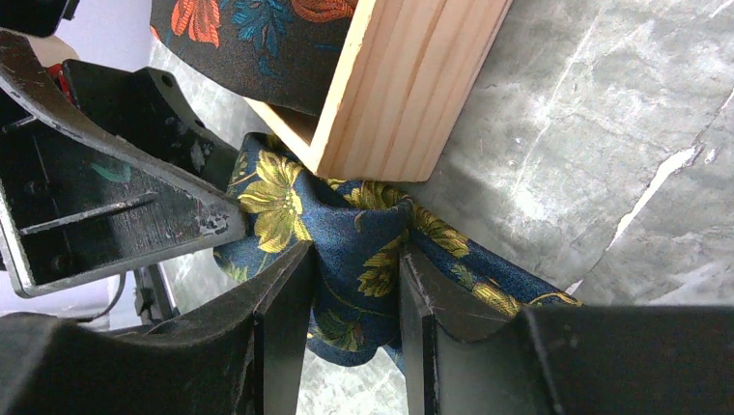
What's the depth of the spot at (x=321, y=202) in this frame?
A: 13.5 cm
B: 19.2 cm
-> A: 13.5 cm
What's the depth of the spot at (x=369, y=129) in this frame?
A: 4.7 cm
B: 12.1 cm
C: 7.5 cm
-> B: 12.1 cm
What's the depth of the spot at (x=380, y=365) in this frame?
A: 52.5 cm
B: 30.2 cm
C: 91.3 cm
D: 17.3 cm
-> D: 17.3 cm
